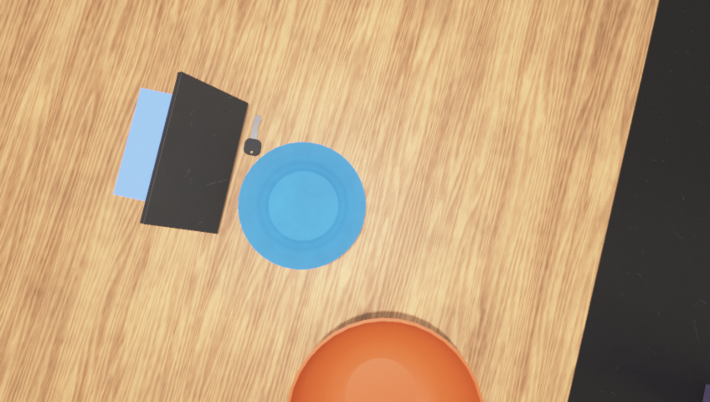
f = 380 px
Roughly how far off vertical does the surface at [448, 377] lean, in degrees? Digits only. 42
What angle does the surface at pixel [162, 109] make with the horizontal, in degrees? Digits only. 0
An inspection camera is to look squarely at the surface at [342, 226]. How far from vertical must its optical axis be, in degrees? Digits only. 23
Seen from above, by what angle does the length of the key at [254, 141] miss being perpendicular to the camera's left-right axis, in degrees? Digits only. 9
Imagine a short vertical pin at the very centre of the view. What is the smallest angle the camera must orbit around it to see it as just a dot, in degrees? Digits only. 4
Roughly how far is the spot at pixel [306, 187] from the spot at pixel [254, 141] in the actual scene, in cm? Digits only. 8
